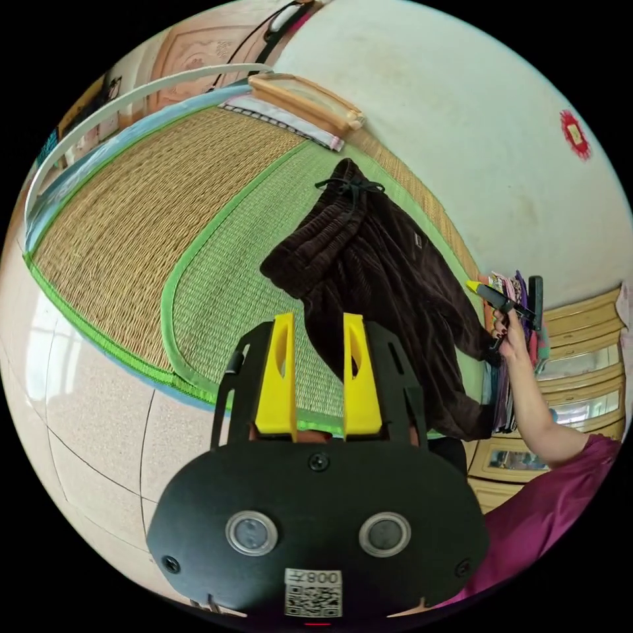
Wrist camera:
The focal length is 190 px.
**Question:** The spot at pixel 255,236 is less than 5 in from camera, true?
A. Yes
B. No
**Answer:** B.

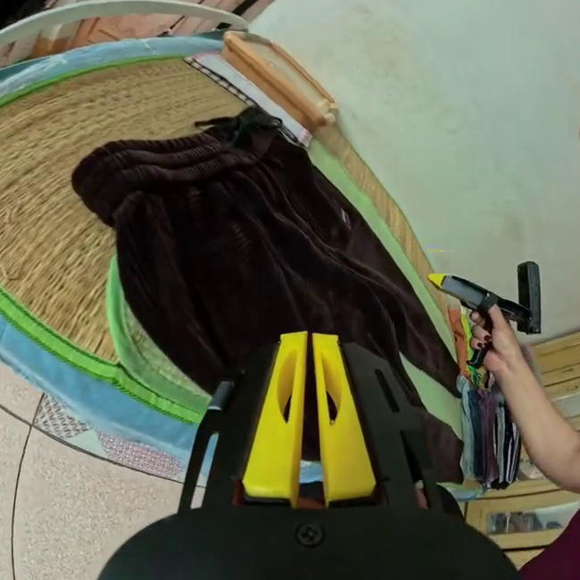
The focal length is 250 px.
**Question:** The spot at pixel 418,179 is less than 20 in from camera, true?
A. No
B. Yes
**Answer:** A.

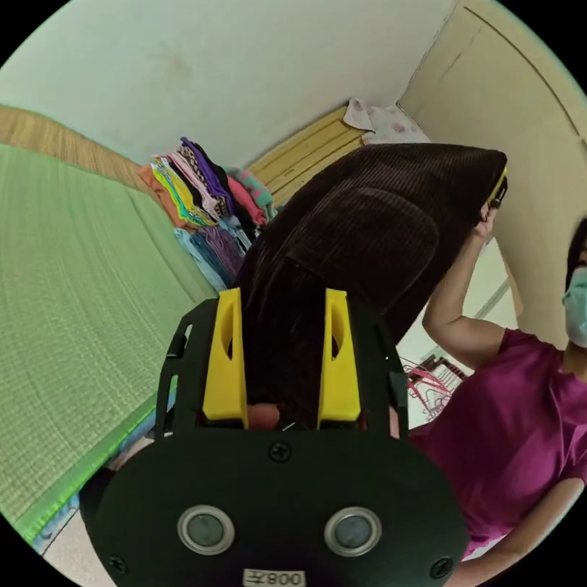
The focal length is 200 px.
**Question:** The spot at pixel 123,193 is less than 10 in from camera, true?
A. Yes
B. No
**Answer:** B.

